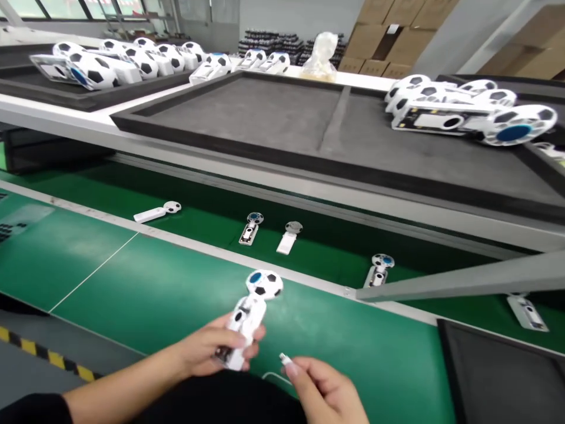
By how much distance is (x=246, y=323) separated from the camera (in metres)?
0.27

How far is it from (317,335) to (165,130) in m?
0.71

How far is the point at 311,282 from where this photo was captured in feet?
2.02

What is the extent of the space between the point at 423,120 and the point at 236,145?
0.981 feet

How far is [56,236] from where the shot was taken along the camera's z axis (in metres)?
0.56

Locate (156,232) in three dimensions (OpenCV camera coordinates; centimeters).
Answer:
(-48.1, 10.2, 64.0)

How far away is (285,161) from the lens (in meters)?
0.22

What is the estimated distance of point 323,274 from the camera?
665mm

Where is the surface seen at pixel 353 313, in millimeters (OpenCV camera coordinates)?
(204, 397, 580)

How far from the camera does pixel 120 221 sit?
24.90 inches

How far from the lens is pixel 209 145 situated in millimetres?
219

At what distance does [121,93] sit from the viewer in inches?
10.92

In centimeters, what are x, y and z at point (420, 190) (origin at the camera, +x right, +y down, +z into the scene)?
(14.2, -3.0, 21.8)

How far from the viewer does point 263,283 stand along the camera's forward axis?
31.6cm

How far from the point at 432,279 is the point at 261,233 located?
510mm
